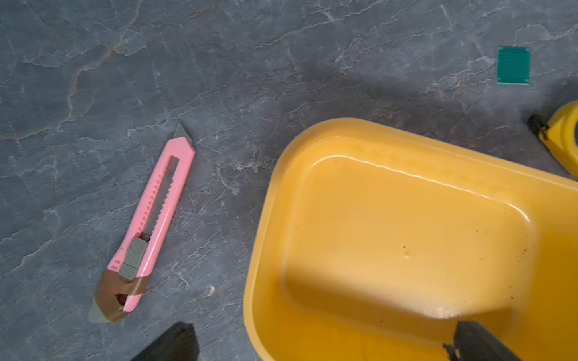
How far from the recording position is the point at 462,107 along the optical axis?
0.728 ft

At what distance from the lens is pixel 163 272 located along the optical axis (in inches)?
9.62

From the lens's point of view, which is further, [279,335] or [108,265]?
[108,265]

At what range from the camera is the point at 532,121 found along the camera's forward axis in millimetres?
214

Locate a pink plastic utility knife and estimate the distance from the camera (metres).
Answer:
[148, 220], 0.236 metres

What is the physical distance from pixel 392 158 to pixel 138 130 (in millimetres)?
216

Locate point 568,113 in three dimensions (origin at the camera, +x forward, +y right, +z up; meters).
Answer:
(0.197, 0.230, 0.052)

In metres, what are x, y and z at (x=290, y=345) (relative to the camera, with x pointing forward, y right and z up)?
(0.190, 0.002, -0.111)

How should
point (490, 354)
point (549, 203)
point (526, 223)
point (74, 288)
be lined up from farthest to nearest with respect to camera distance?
point (74, 288)
point (526, 223)
point (549, 203)
point (490, 354)

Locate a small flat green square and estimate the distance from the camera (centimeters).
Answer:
(513, 64), 21.8 centimeters

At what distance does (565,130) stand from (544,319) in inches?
5.79

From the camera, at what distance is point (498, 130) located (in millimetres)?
219

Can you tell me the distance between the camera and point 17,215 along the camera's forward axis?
0.255 metres

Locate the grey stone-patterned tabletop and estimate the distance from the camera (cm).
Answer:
(57, 79), 25.1 cm

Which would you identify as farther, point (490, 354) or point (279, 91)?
point (279, 91)

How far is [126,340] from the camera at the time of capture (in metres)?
0.247

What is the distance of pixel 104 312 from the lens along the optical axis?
0.233 m

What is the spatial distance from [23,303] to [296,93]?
28.8 centimetres

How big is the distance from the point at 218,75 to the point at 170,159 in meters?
0.078

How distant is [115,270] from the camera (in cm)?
23.4
